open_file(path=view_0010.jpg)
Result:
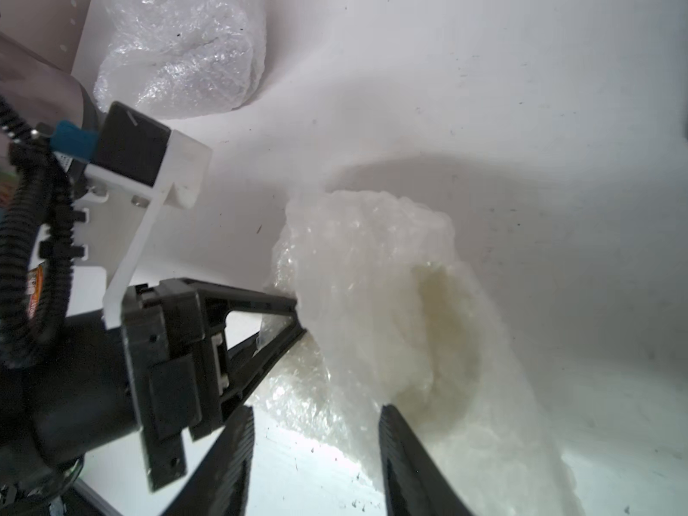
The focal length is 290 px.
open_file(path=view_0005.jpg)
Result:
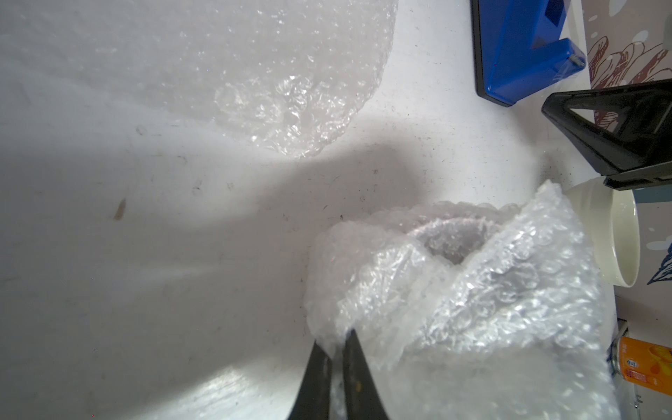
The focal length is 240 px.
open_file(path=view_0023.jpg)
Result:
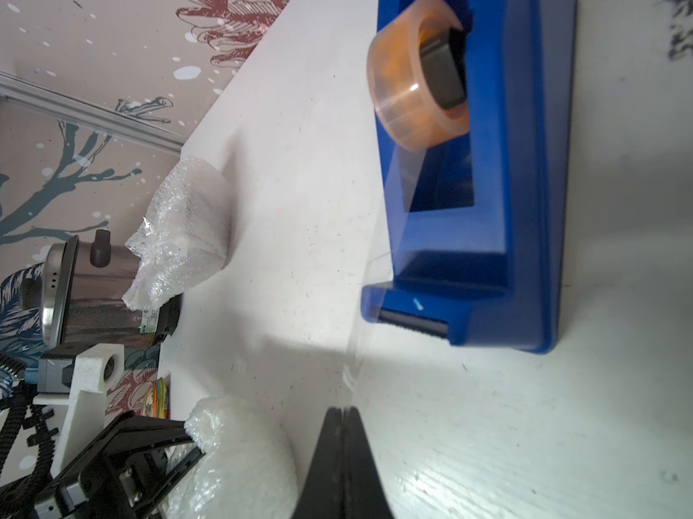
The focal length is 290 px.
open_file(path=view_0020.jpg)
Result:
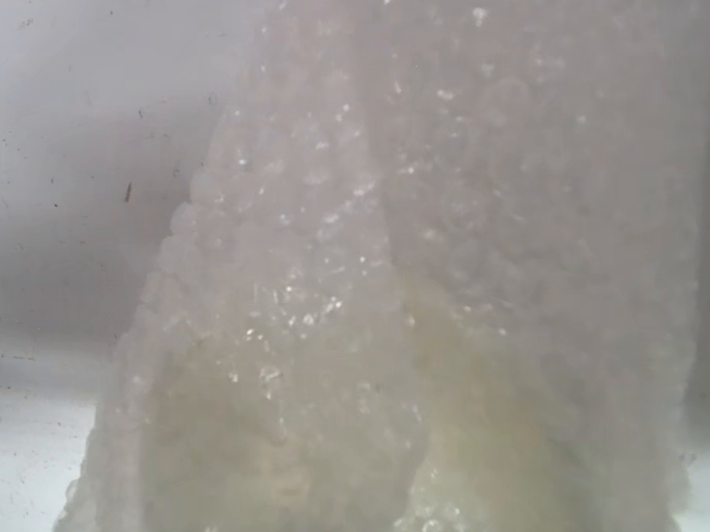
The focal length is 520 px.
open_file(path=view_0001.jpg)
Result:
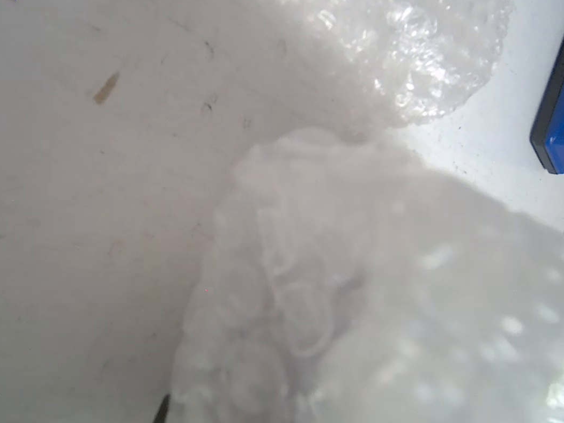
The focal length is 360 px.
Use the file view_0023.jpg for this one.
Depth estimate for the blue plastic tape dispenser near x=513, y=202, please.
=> 9.6 centimeters.
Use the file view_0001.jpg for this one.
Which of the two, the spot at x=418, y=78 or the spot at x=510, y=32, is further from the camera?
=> The spot at x=510, y=32.
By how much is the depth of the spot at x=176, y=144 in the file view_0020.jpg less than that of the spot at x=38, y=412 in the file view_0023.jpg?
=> 3.8 centimeters.
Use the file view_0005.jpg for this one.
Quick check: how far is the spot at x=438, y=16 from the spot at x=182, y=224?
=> 25.3 centimeters.
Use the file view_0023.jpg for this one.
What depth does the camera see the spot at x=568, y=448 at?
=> 11.8 centimeters.
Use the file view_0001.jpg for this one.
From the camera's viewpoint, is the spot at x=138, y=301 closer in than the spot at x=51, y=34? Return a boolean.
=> False
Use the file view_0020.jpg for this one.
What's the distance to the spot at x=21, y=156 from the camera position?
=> 24.5 centimeters.
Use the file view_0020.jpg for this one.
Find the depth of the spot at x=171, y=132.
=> 20.7 centimeters.
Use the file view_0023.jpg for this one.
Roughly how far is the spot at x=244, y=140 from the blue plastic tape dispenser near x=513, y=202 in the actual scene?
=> 39.6 centimeters.
